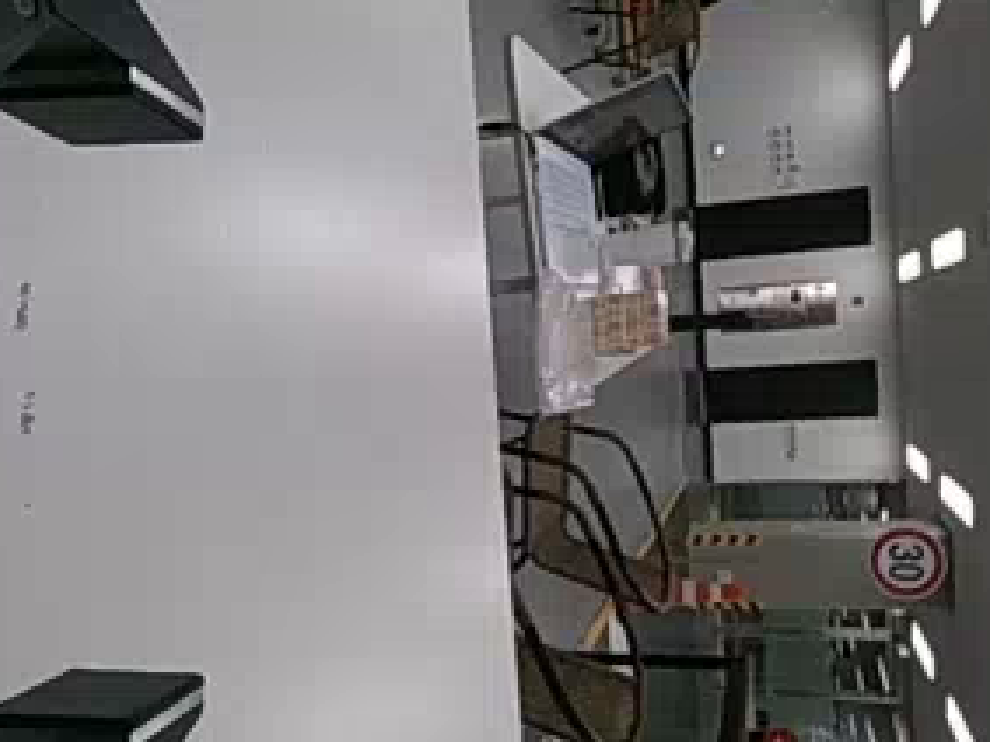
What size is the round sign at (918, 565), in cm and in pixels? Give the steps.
Real size: about 42.3 cm
Endpoints: (872, 565), (946, 565)
Size in pixels = 946 - 872 = 74 px
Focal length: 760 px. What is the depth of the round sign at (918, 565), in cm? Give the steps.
Distance from the camera = focal length * real size / size in pixels = 760 * 42.3 / 74 = 434.4 cm
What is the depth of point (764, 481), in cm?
1065.1
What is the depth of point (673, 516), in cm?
817.9
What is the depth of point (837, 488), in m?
10.354
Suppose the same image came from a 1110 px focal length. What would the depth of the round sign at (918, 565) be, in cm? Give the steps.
Distance from the camera = focal length * real size / size in pixels = 1110 * 42.3 / 74 = 634.5 cm
